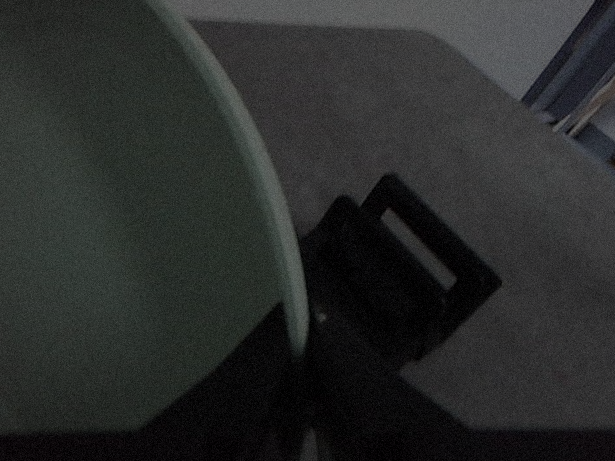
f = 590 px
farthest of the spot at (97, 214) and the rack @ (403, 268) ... The rack @ (403, 268)
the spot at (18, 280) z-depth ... 19.5 centimeters
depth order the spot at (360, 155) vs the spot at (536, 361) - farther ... The spot at (360, 155)
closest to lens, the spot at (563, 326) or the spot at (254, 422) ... The spot at (254, 422)
